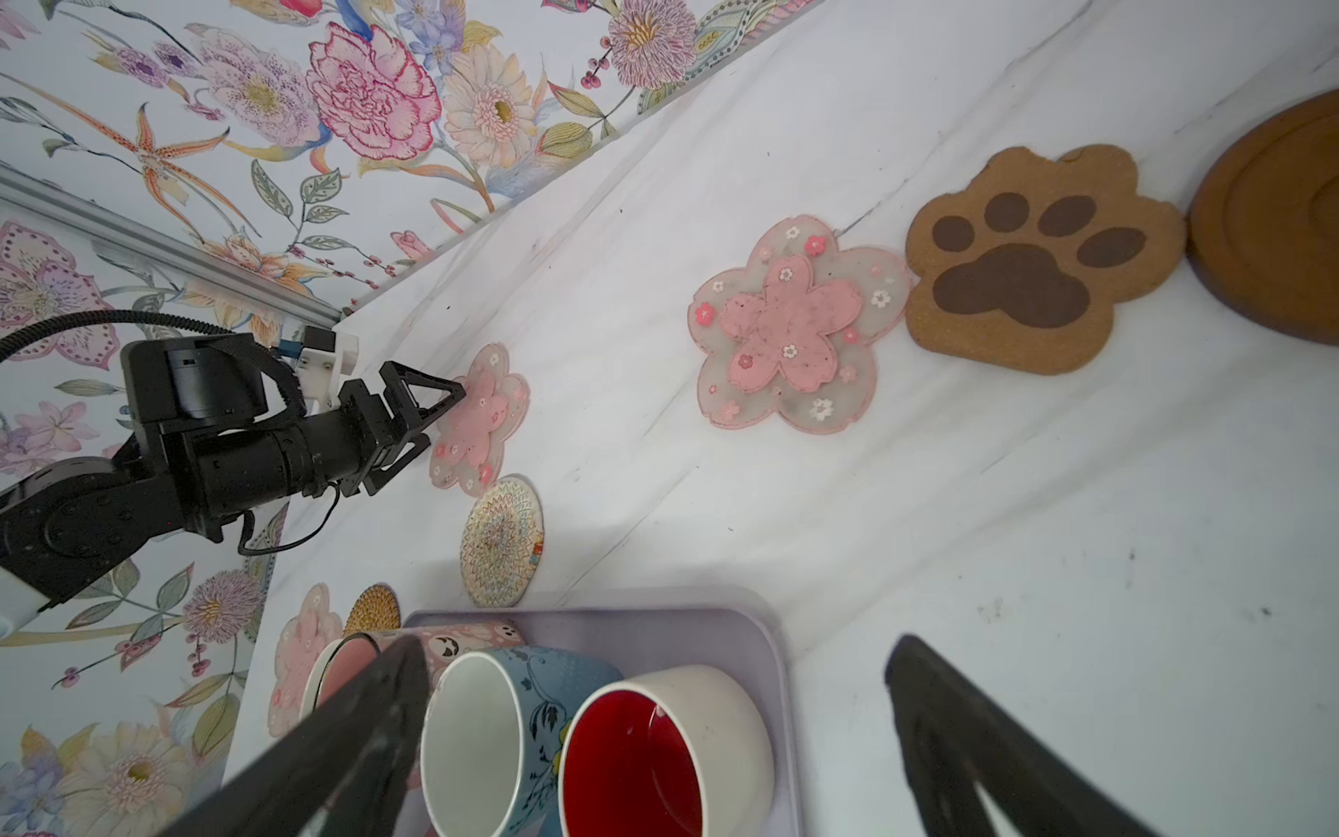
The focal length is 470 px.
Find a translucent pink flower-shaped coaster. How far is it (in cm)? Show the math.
Position in the image: (788, 318)
Endpoints: (755, 422), (827, 227)
Size in pixels = √((827 - 755)² + (422 - 227)²) = 208 px
True size ≈ 13.9 cm
Distance = focal length × true size / size in pixels = 470 × 13.9 / 208 = 31.4 cm
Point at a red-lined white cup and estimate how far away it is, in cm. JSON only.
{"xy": [667, 768], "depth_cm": 27.2}
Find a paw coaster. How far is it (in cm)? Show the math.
Position in the image: (1029, 251)
Endpoints: (1046, 159), (1046, 374)
Size in pixels = 374 - 159 = 215 px
True size ≈ 11.7 cm
Distance = focal length × true size / size in pixels = 470 × 11.7 / 215 = 25.6 cm
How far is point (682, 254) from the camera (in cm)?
40.0
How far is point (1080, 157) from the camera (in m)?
0.250
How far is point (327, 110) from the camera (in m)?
0.528
